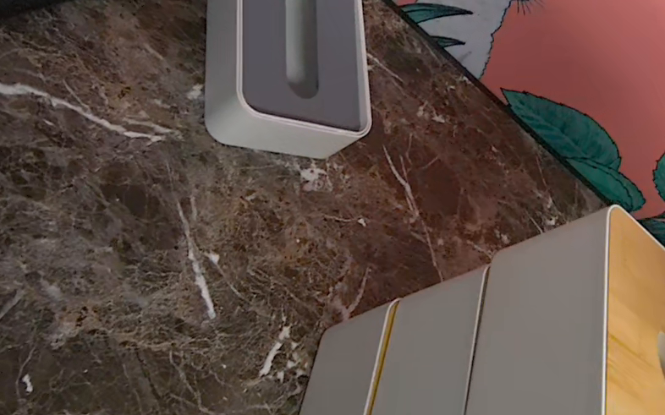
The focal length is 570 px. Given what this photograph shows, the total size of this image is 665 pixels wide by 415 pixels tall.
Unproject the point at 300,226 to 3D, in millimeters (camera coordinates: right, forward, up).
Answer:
(-22, 527, -13)

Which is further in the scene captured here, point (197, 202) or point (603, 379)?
point (197, 202)

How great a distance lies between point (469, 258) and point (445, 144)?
125 mm

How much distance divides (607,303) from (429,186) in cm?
36.5

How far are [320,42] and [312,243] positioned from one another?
0.546 ft

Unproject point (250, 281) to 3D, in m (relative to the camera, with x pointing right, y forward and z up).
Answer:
(-0.056, 0.491, -0.051)

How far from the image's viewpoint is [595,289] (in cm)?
27.1

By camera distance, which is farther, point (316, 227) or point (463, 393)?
point (316, 227)

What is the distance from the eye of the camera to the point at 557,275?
30.1 centimetres

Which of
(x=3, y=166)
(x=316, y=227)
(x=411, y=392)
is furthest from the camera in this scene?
(x=316, y=227)

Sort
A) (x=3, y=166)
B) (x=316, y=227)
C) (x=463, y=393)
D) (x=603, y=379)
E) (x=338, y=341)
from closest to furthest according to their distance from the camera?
1. (x=603, y=379)
2. (x=463, y=393)
3. (x=3, y=166)
4. (x=338, y=341)
5. (x=316, y=227)

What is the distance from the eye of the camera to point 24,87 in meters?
0.445

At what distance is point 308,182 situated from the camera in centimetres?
54.3

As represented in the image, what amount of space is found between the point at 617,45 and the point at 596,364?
1.713 ft

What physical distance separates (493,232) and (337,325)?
9.90 inches

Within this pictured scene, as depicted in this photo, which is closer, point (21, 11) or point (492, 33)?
point (21, 11)

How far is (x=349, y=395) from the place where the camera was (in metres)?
0.427

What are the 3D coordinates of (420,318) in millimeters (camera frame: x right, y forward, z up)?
(62, 403, -71)

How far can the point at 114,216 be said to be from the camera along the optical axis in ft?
1.491

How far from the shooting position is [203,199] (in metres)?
0.489

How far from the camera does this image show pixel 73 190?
1.460ft

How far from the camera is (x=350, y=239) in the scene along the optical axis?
55.1 cm
